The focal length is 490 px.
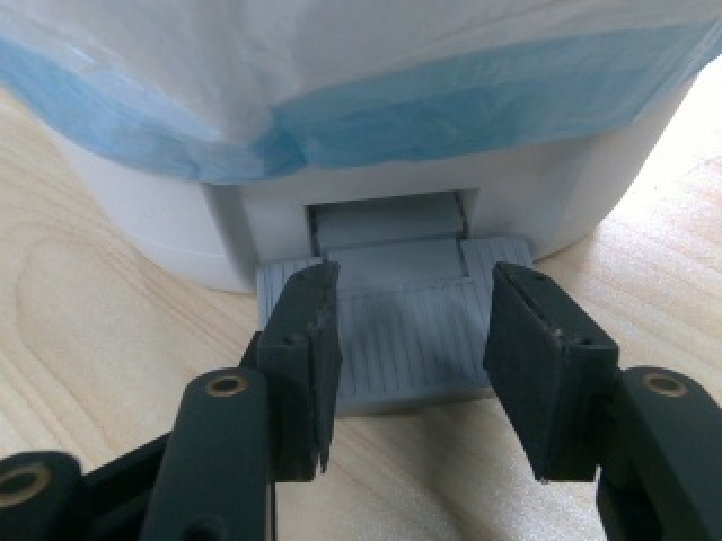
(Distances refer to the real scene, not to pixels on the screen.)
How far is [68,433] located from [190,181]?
0.07 metres

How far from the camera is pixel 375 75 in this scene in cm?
5.9

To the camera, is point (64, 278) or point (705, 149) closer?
point (64, 278)

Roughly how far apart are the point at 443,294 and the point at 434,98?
0.154ft

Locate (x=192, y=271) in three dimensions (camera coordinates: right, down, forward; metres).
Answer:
(-0.043, 0.000, 0.125)

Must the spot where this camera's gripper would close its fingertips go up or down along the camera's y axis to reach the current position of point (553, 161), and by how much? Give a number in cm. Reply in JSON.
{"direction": "up", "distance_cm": 3.2}

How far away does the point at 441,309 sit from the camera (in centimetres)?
10.1

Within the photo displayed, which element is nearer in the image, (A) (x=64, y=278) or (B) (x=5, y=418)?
(B) (x=5, y=418)

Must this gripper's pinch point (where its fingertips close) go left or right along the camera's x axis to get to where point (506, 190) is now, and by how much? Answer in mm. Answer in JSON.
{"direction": "right", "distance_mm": 23}

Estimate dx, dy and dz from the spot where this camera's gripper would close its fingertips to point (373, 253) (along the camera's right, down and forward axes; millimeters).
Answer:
(-8, -12, -4)

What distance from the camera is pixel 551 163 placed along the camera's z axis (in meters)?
0.10

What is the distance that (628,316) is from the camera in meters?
0.13

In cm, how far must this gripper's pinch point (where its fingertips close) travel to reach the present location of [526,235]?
3.5

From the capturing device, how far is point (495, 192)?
0.366 feet

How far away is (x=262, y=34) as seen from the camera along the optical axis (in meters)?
0.05

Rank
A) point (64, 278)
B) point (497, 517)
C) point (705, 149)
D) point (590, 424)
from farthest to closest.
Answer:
1. point (705, 149)
2. point (64, 278)
3. point (497, 517)
4. point (590, 424)

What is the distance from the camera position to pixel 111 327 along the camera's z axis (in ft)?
0.43

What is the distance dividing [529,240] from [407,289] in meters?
0.04

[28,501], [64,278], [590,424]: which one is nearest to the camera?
[28,501]

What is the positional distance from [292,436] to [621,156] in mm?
94

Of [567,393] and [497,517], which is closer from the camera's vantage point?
[567,393]

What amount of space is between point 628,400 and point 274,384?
0.153 ft

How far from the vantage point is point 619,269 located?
0.14m

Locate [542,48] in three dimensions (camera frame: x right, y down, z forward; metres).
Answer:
(0.023, -0.028, 0.061)

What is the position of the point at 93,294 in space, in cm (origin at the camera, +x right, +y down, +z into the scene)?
(-7.4, 0.7, 13.6)

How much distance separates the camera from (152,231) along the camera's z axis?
4.45 inches
